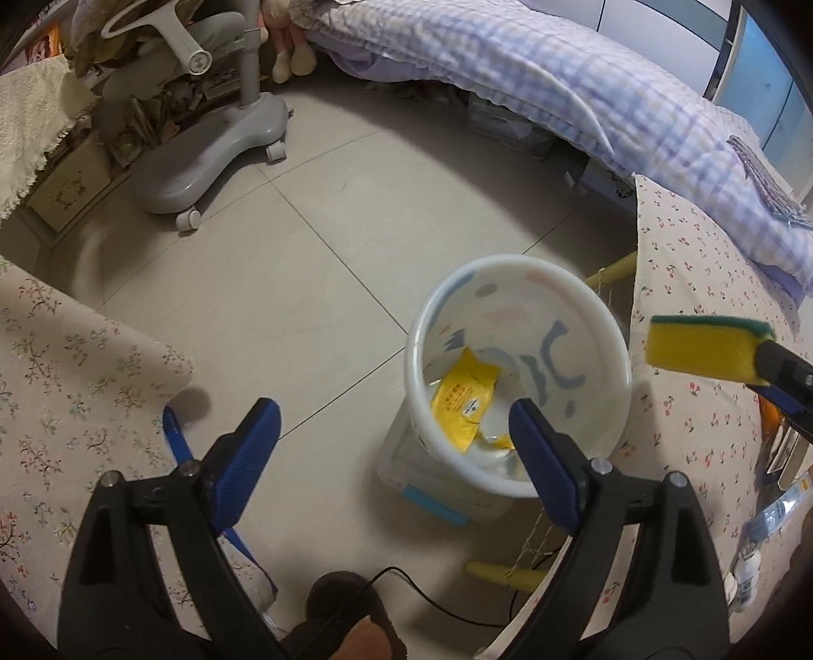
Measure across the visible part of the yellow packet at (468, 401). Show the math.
True span ≈ 6.4 cm
Edges: (438, 387), (486, 410)
Span in the image = √((486 − 438)² + (410 − 387)²) = 53 px
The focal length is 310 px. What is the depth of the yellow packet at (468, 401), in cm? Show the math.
Depth = focal length × true span / span in the image = 310 × 6.4 / 53 = 37.4 cm
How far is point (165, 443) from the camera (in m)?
0.371
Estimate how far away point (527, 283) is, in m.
0.261
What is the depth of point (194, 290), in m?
0.590
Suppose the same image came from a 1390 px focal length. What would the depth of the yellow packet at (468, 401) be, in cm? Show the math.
Depth = focal length × true span / span in the image = 1390 × 6.4 / 53 = 167.8 cm
